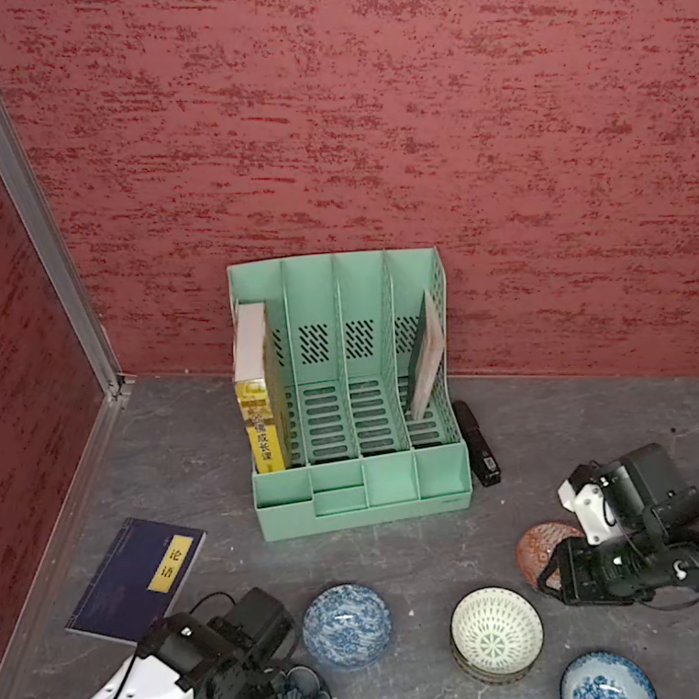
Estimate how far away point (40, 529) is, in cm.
104.1
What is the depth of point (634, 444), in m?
1.145
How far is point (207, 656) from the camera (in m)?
0.569
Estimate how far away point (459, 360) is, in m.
1.240
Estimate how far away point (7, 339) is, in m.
0.947
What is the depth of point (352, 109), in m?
0.882
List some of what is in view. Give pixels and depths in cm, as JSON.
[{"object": "dark flower pattern bowl", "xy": [304, 695], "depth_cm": 84.4}, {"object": "pink striped bowl", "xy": [515, 676], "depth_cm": 81.7}, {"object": "green triangle pattern bowl", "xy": [496, 629], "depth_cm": 88.4}, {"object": "yellow white book", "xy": [249, 320], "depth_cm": 93.3}, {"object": "dark blue notebook", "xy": [143, 575], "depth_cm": 97.2}, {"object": "green plastic file organizer", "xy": [342, 329], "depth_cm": 115.4}]
